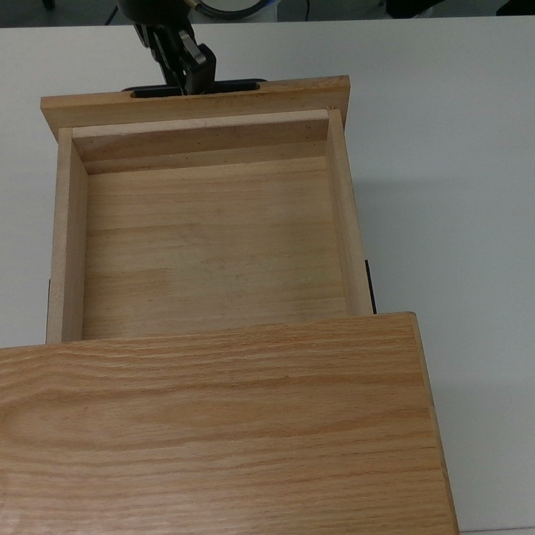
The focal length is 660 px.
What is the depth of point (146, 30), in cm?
64.4
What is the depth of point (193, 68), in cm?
61.3
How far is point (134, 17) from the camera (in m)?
0.592
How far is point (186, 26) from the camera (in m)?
0.609
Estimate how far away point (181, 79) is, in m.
0.665
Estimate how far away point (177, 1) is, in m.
0.585
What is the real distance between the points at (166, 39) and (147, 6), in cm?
5.3
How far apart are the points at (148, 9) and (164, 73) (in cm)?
13.6
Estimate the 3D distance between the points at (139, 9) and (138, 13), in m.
0.004
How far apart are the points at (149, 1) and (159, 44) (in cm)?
5.9
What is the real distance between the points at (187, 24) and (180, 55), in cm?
5.5
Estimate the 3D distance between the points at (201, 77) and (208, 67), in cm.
1.5
